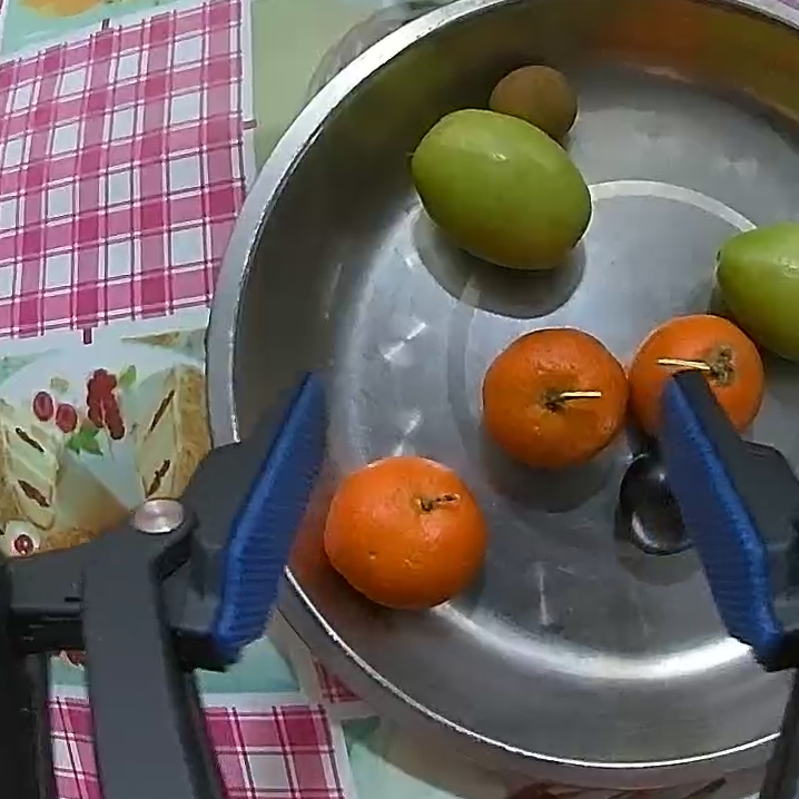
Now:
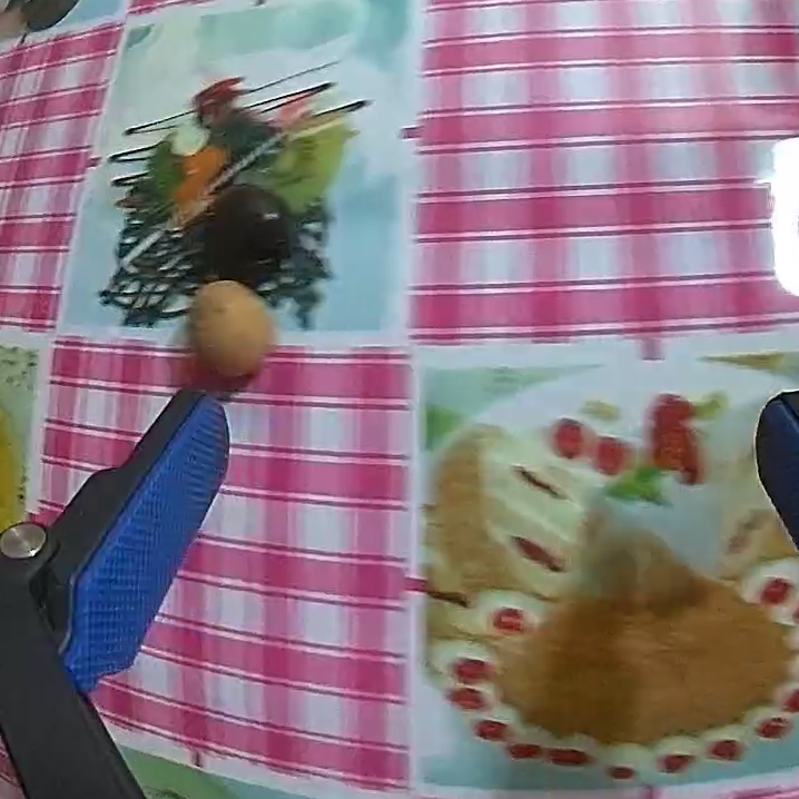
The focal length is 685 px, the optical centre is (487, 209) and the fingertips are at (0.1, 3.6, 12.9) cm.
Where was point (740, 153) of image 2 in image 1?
[168, 171]
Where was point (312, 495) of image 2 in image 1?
out of view
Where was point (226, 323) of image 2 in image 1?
out of view
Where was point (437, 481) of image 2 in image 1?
out of view
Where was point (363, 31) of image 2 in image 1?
out of view
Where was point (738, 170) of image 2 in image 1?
[161, 187]
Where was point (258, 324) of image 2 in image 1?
out of view
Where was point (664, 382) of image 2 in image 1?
[98, 360]
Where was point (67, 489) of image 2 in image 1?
out of view
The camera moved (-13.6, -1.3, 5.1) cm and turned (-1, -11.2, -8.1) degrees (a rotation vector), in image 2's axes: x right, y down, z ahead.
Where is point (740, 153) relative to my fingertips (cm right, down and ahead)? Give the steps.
Same point in image 1: (168, 171)
Lens distortion: too large to triangulate
Estimated depth ≈ 18.3 cm
Right of the camera ≈ 7.1 cm
Down from the camera ≈ -1.6 cm
From the fingertips = (right, down, depth) - fingertips = (7.1, -1.6, 18.3) - (0.1, 3.6, 12.9) = (7.0, -5.2, 5.4) cm
Between the fingers? no
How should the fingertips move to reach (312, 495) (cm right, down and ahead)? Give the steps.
Same point in image 1: out of view, so can't triangulate
Estimated depth ≈ 16.3 cm
Right of the camera ≈ -4.6 cm
Down from the camera ≈ 7.5 cm
From the fingertips = (right, down, depth) - fingertips = (-4.6, 7.5, 16.3) - (0.1, 3.6, 12.9) = (-4.7, 3.9, 3.4) cm
Between the fingers? no
